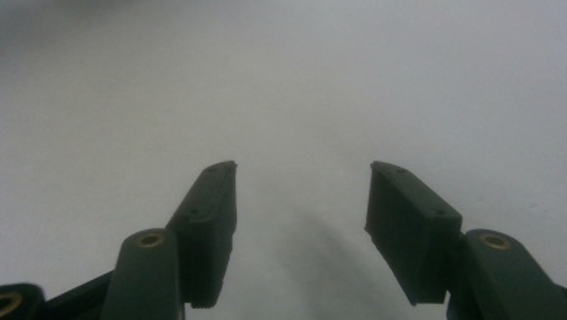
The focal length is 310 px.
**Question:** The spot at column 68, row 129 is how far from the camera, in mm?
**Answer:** 170 millimeters.

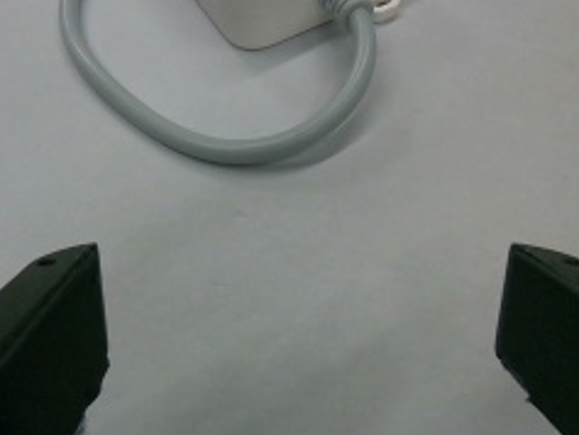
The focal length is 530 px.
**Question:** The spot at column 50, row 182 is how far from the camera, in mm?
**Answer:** 158 millimeters.

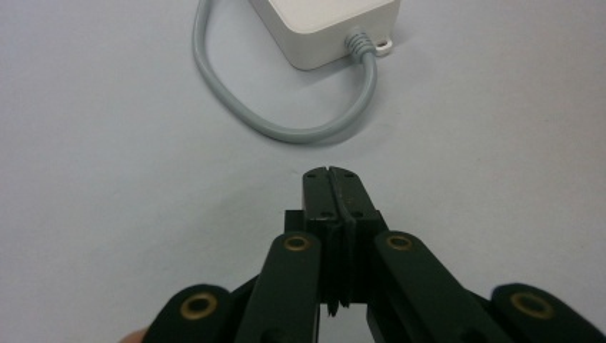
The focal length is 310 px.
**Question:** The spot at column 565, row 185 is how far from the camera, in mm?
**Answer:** 149 millimeters.

